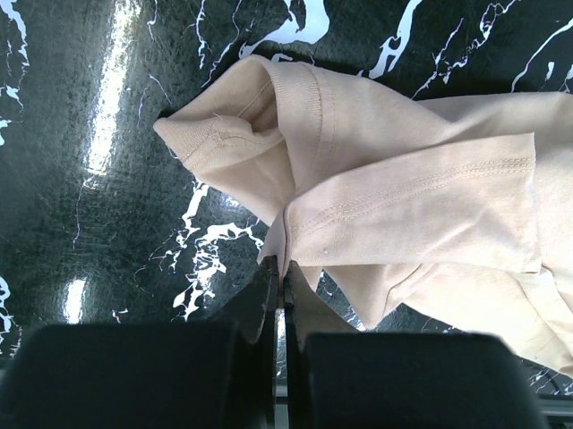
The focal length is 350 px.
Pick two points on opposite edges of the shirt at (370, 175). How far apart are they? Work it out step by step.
Actual size: about 13.4 cm
Endpoints: (357, 313), (380, 84)
Size in the image = sqrt((380 - 357)^2 + (313 - 84)^2) = 230 px
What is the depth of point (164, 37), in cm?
16.6
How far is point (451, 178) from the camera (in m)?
0.18
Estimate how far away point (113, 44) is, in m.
0.16
